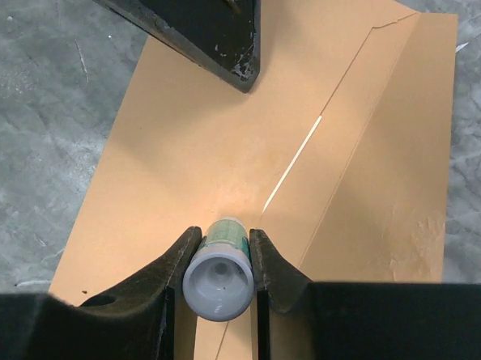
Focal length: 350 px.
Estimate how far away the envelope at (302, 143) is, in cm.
16.8
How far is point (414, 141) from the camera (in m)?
0.167
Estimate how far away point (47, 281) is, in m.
0.178
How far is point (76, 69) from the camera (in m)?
0.166
